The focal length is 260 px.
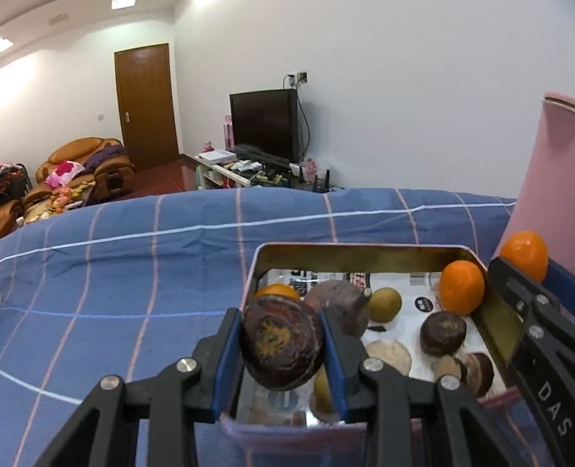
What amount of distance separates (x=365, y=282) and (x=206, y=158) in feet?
6.606

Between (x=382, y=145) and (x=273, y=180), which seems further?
(x=273, y=180)

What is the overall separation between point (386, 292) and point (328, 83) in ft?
4.582

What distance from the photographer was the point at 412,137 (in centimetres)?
99.9

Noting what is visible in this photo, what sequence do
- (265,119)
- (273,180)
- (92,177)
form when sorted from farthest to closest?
(92,177)
(265,119)
(273,180)

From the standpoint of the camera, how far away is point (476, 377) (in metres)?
0.108

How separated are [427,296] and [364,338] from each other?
0.085 meters

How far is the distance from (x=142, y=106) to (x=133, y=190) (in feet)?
4.986

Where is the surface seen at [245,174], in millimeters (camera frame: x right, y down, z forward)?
(-260, -371, 1612)

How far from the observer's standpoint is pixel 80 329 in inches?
6.98

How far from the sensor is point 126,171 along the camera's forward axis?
2.670 meters

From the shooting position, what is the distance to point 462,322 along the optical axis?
6.10 inches

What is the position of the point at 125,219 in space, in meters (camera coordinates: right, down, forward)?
(-0.179, -0.018, 0.251)

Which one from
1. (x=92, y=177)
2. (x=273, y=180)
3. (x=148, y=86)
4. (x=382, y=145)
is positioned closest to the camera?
(x=382, y=145)

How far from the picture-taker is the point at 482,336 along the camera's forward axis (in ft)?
0.544

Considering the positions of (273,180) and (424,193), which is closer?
(424,193)

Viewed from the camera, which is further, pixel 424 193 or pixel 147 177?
pixel 147 177

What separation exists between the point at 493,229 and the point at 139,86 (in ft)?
14.709

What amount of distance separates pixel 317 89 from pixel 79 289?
1.493 meters

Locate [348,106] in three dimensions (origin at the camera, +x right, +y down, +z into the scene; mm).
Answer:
(317, -661, 1222)

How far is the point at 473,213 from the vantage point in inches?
10.45

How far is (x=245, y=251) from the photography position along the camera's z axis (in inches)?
9.71

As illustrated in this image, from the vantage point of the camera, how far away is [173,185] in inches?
118.90
